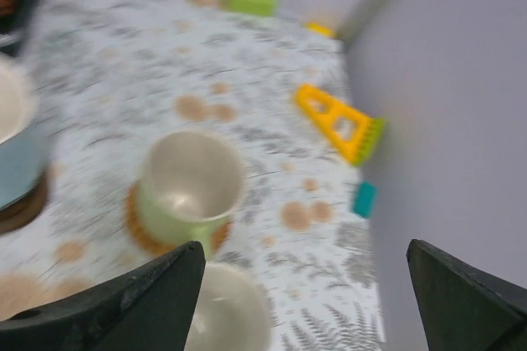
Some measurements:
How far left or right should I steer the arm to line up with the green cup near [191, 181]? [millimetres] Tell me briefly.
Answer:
Best guess: 109 millimetres left.
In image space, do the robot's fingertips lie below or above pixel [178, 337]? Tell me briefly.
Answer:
In the picture, the robot's fingertips are above pixel [178, 337].
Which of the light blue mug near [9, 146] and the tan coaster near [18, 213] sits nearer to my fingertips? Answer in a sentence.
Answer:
That's the light blue mug.
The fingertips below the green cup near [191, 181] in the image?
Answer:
Yes.
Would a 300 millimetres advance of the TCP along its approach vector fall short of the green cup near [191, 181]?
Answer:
no
